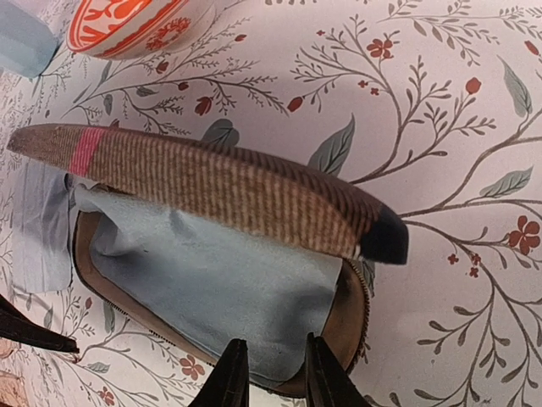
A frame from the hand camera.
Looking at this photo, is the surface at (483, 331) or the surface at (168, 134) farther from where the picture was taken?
the surface at (168, 134)

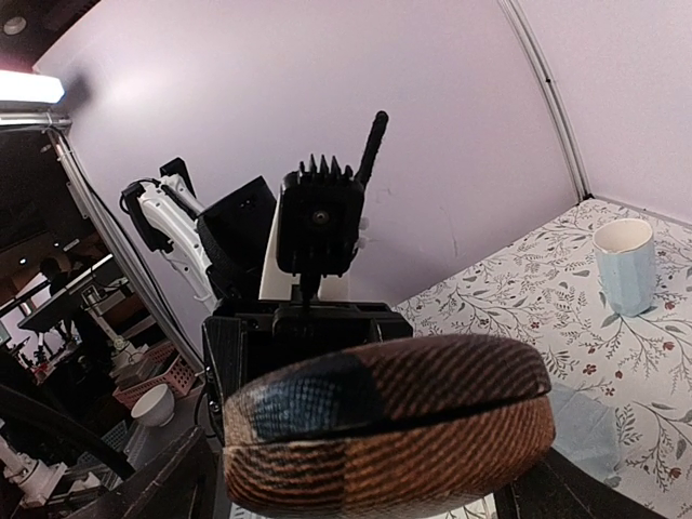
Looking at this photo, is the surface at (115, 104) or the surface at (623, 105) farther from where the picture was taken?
the surface at (115, 104)

